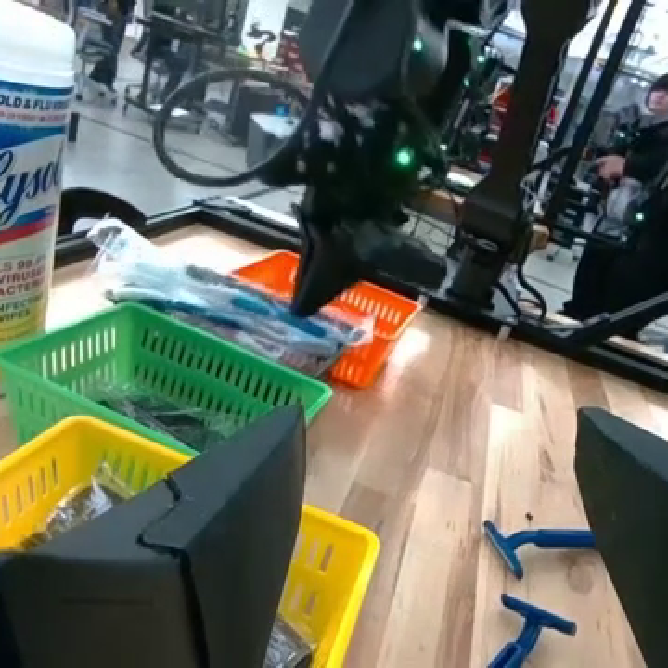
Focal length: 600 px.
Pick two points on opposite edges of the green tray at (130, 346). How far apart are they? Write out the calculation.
True size ≈ 17.5 cm
Edges: (1, 368), (331, 390)
Apparent size = sqrt((331 - 1)^2 + (390 - 368)^2) = 331 px
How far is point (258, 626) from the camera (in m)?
0.078
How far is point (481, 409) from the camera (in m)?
0.560
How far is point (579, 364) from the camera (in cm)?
78.1
